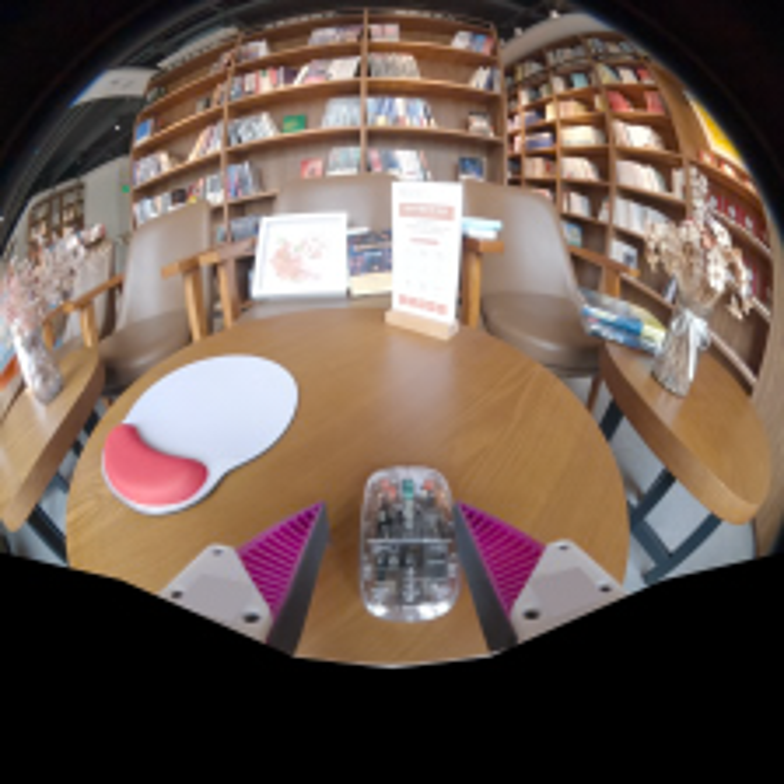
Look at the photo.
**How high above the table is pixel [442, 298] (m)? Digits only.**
0.05

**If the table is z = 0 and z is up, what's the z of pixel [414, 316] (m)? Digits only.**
0.02

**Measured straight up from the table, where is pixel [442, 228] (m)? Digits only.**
0.15

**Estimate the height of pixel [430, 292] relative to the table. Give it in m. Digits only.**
0.06

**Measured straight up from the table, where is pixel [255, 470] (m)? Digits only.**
0.00

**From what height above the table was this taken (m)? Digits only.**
0.20

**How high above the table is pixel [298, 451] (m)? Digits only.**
0.00

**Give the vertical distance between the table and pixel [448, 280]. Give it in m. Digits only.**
0.08

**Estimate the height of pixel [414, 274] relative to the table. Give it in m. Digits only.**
0.08

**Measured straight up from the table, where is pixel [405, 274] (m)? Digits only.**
0.08

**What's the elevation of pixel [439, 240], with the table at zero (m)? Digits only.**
0.14

